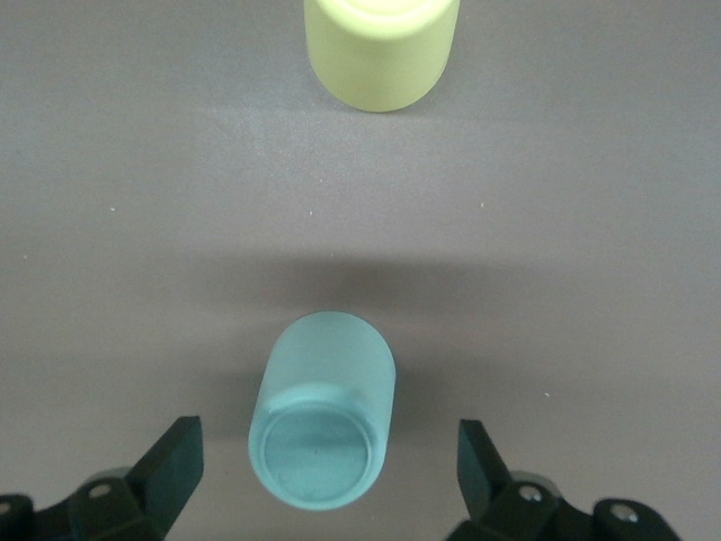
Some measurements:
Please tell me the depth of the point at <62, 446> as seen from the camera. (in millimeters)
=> 263
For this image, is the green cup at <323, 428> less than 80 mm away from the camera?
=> No.
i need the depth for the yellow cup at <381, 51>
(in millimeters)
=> 165
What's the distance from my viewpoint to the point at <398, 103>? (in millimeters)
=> 222
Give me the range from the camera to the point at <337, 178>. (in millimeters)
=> 238
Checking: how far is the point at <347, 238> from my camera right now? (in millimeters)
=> 243
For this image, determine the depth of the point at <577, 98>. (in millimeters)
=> 231
